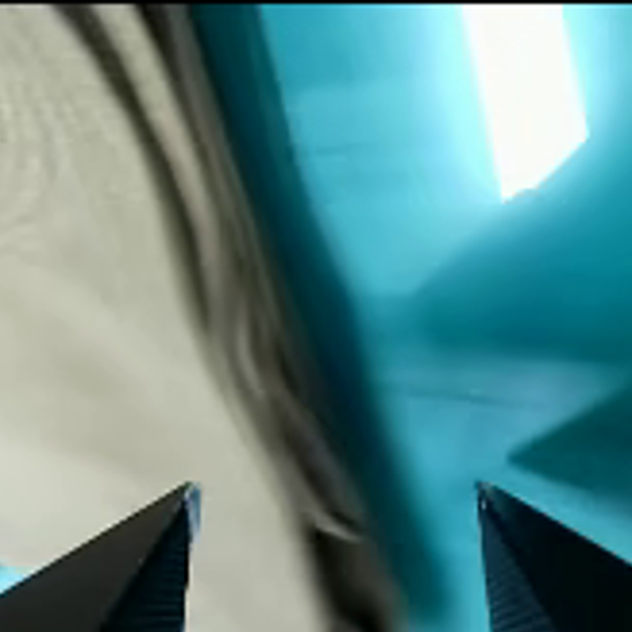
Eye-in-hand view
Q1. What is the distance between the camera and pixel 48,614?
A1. Approx. 0.108 meters.

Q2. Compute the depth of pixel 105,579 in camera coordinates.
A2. Approx. 0.120 meters.

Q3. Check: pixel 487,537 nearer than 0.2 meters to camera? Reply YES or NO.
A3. YES.

